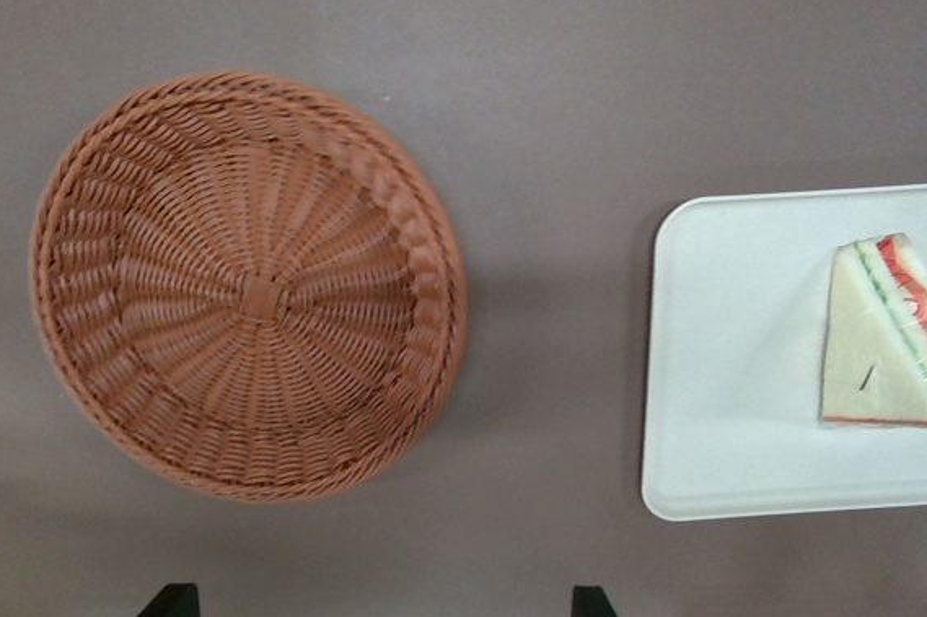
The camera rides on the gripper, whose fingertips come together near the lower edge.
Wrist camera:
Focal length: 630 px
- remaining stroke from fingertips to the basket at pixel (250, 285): 12 in.
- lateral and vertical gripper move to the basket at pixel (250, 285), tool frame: 5 in to the left, 3 in up.
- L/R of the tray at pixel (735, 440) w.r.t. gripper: Right.
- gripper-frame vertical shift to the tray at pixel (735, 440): 2 in down.
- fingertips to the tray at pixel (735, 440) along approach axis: 14 in.
